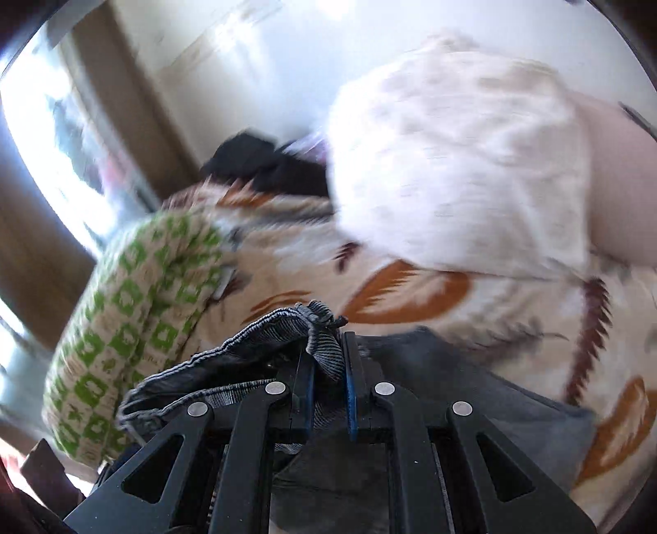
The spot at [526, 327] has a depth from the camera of 21 cm.
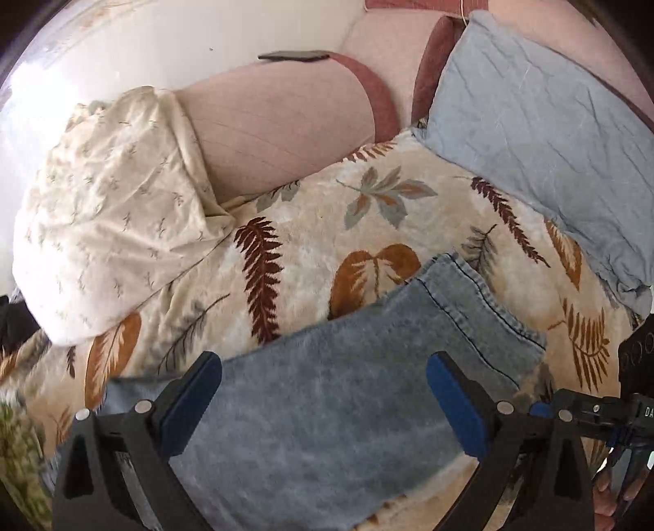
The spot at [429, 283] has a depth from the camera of 25 cm.
